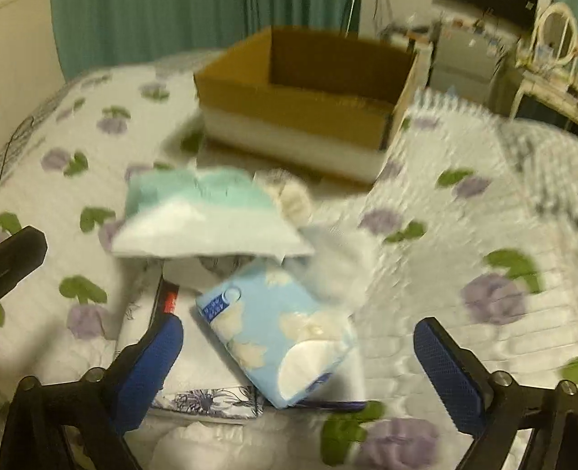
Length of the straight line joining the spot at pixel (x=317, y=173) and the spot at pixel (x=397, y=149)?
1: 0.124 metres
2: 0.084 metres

1

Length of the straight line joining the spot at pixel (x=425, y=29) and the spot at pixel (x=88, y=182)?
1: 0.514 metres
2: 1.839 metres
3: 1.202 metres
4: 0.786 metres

2

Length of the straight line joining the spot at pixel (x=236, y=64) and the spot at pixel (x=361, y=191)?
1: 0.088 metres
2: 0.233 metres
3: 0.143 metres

2

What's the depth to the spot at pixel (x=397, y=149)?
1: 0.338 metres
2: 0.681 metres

1

